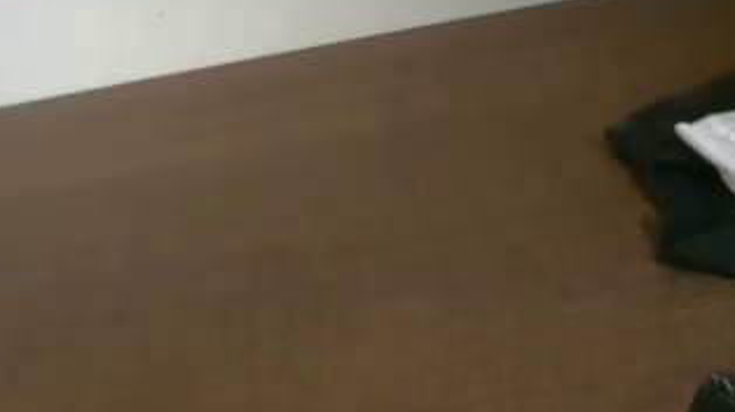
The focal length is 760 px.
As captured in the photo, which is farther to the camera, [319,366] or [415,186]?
[415,186]

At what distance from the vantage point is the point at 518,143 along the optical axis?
0.462 meters

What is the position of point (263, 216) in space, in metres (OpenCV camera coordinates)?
(-0.060, 0.005, 0.435)

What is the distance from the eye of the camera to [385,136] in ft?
1.610

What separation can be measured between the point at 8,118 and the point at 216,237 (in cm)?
27.5

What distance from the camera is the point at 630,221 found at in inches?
15.29

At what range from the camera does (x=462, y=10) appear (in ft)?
2.057

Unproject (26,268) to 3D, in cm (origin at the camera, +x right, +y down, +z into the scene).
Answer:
(-19.3, 3.5, 42.5)

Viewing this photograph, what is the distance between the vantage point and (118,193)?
0.478m

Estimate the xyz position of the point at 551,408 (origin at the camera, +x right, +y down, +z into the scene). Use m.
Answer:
(0.070, 0.077, 0.305)

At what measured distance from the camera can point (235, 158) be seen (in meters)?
0.494

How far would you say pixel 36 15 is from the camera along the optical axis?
575mm

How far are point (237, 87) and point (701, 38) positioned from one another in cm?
34.2

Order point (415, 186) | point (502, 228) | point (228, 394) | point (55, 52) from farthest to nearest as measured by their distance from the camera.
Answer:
point (55, 52)
point (415, 186)
point (502, 228)
point (228, 394)

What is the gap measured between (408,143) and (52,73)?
31.8 centimetres

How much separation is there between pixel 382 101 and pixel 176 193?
6.13 inches

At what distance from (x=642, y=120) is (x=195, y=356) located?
28.9 centimetres

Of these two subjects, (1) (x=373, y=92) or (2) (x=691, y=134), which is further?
(1) (x=373, y=92)

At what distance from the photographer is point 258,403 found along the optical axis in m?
0.325

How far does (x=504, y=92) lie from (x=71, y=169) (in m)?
0.300

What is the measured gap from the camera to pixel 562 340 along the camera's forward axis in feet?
1.087

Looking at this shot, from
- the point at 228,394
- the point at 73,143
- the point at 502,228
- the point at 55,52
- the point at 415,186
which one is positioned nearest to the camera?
the point at 228,394

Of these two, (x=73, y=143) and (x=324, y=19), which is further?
(x=324, y=19)
